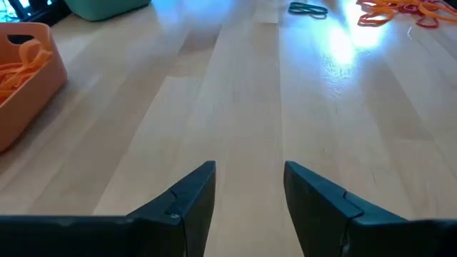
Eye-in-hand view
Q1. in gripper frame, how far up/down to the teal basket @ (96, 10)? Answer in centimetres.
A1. Up: 11.2 cm

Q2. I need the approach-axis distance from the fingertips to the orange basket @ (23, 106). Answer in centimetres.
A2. 10.6 cm

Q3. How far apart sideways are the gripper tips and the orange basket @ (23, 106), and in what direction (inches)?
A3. Left: 7.8 in

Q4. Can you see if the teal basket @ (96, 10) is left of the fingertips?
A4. Yes

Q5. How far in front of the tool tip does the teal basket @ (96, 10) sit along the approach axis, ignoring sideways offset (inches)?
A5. 12.5 in

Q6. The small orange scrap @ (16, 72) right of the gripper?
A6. No

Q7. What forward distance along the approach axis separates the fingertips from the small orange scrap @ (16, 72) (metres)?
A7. 0.142 m

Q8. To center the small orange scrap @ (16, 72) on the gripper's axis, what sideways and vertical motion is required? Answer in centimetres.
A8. Left: 22.8 cm; up: 3.2 cm

